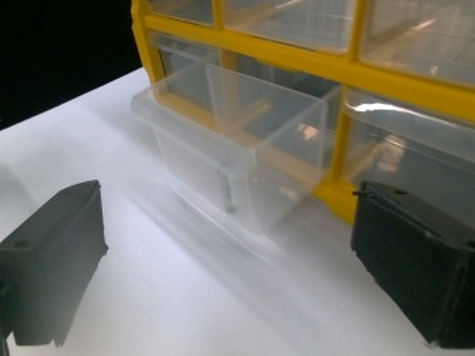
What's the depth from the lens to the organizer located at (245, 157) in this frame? approximately 0.170 m
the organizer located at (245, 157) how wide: approximately 0.139 m
